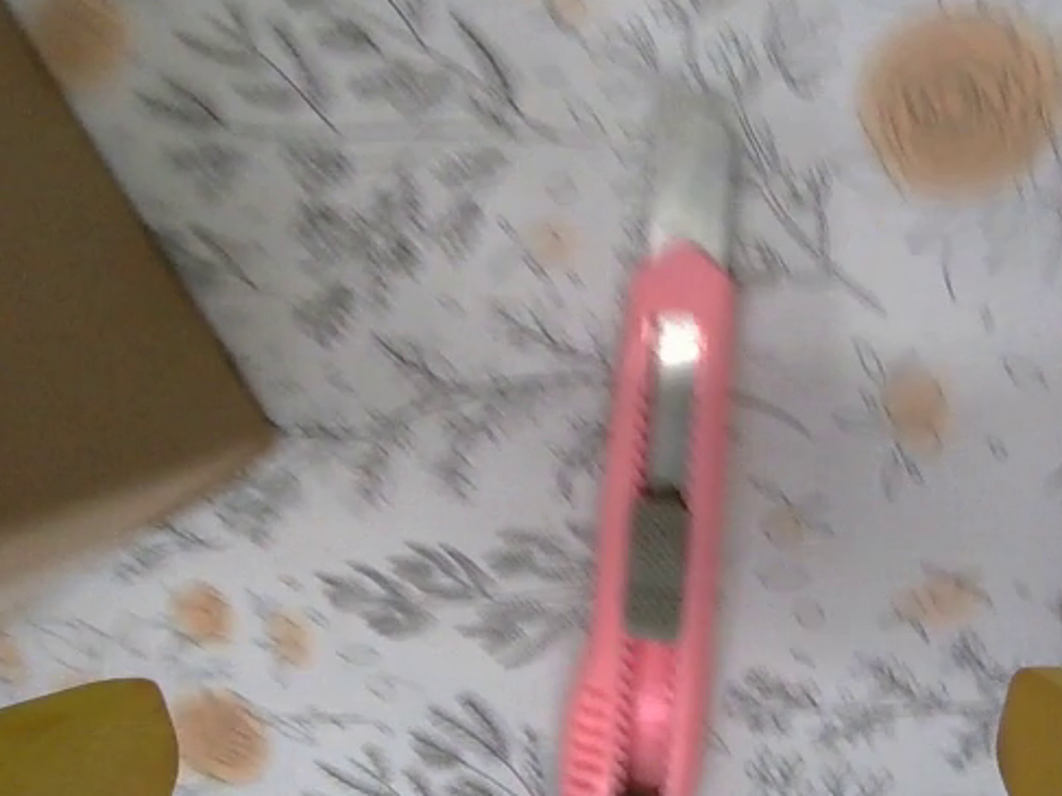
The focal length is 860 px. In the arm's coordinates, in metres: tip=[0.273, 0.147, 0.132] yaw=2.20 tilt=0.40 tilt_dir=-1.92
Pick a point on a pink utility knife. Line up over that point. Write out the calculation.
Pink utility knife: at (659, 528)
Where the gripper would land: (687, 499)
Error right in the picture: about -0.007 m
Error up in the picture: about -0.007 m
Picture right, in the arm's axes = (cos(yaw), sin(yaw)) = (cos(2.20), sin(2.20)) = (-0.589, 0.808)
Picture up, in the arm's axes = (-sin(yaw), cos(yaw)) = (-0.808, -0.589)
Move = error right * picture right + error up * picture up = -0.007 * (-0.589, 0.808) + (-0.007) * (-0.808, -0.589) = (0.010, -0.002) m
Target = tip + move = (0.273, 0.147) + (0.010, -0.002) = (0.283, 0.145) m
Length of the move = sqrt(0.010^2 + (-0.002)^2) = 0.010 m
Already lined up (within 0.02 m)? 0.010 < 0.02, so yes
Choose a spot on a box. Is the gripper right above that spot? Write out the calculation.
Box: at (5, 308)
Where the gripper would land: (687, 499)
Error right in the picture: about -0.129 m
Error up in the picture: about 0.045 m
Picture right, in the arm's axes = (cos(yaw), sin(yaw)) = (cos(2.20), sin(2.20)) = (-0.589, 0.808)
Picture up, in the arm's axes = (-sin(yaw), cos(yaw)) = (-0.808, -0.589)
Move = error right * picture right + error up * picture up = -0.129 * (-0.589, 0.808) + 0.045 * (-0.808, -0.589) = (0.040, -0.131) m
Target = tip + move = (0.273, 0.147) + (0.040, -0.131) = (0.313, 0.016) m
Length of the move = sqrt(0.040^2 + (-0.131)^2) = 0.137 m
Lined up (within 0.02 m)? 0.137 >= 0.02, so no
